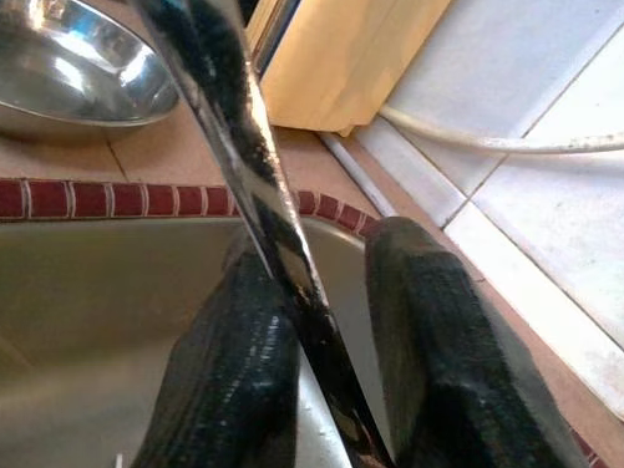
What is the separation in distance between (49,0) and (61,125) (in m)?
0.130

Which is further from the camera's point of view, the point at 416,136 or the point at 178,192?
the point at 416,136

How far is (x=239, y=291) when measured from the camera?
69 millimetres

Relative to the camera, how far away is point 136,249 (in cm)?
27.6

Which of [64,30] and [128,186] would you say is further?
[64,30]

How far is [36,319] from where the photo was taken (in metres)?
0.266

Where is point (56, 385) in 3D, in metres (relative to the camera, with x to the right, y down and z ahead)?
(-0.159, 0.094, 0.306)

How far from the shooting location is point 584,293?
0.363 m

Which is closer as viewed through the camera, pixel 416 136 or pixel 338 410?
pixel 338 410

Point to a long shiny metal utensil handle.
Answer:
(232, 138)

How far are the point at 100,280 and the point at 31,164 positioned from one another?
0.075 metres

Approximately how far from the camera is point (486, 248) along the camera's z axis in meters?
0.408

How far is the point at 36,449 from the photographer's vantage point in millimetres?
290

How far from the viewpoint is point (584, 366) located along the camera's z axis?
1.191 feet

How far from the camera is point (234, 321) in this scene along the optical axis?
0.211 ft

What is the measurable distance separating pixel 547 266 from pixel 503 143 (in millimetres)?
99

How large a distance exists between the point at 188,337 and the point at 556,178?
0.370 m

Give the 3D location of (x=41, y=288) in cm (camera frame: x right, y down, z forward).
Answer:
(-14.0, 2.8, 25.3)
